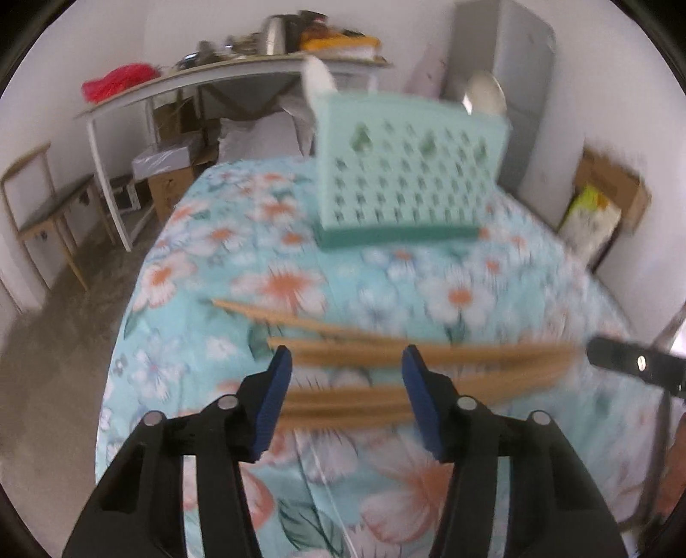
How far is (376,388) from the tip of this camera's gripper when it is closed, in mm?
29

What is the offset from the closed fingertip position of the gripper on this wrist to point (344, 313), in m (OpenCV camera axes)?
(0.001, -0.018, 0.052)

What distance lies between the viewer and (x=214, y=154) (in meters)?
0.996

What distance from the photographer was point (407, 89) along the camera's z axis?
1.627 m

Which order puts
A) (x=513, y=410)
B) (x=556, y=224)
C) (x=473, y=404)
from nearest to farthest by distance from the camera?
(x=473, y=404), (x=513, y=410), (x=556, y=224)

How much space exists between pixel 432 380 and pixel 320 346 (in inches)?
3.20

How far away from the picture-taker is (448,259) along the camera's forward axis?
224 millimetres

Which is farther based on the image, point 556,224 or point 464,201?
point 556,224

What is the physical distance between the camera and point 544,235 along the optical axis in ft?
1.078

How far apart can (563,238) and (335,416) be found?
152.0 cm

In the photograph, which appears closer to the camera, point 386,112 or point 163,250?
point 386,112

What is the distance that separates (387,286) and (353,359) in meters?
0.071

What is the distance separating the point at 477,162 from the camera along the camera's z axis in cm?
20.9

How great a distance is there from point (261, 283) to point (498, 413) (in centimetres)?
18.6

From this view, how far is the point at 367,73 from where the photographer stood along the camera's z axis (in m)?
0.627

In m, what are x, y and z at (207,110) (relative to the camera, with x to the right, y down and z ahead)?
(-0.979, -1.286, 1.385)

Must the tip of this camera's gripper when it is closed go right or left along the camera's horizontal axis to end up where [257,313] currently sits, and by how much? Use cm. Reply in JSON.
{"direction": "left", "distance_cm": 5.6}

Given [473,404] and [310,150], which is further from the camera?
[310,150]

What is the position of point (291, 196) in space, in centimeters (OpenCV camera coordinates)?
(-6.3, -11.1, 30.2)

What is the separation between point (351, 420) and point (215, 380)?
0.256ft

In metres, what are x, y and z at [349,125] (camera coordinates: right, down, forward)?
(0.005, -0.124, 0.173)

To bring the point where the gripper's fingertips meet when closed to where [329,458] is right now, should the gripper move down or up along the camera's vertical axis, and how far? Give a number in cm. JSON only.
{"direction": "down", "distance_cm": 4.5}

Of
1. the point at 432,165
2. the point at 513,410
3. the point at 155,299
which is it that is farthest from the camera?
the point at 432,165

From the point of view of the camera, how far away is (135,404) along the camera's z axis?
0.367ft

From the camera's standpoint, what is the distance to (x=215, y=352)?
0.142 meters

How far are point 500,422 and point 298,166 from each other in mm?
413

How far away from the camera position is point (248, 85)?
1.271m
